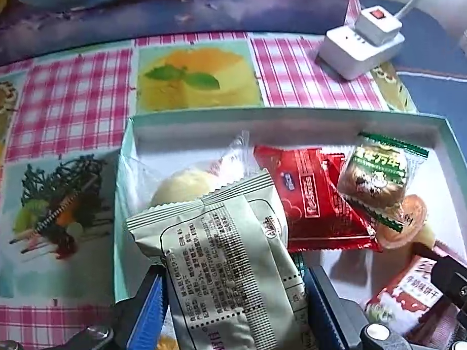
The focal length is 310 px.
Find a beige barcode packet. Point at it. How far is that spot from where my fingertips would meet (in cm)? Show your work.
Where the fingertips would meet: pixel (233, 274), depth ≈ 13.1 cm
Beige barcode packet: pixel (239, 306), depth ≈ 10.3 cm
Ahead = object depth - fingertip depth = 10.3 - 13.1 = -2.8 cm
Right of the fingertips ≈ 0.2 cm
Down from the fingertips ≈ 0.4 cm
Total distance = sqrt(ahead^2 + right^2 + down^2) = sqrt((-2.8)^2 + 0.2^2 + 0.4^2) = 2.8 cm
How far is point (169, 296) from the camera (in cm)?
10.6
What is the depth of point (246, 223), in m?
0.114
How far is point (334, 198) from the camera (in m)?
0.183
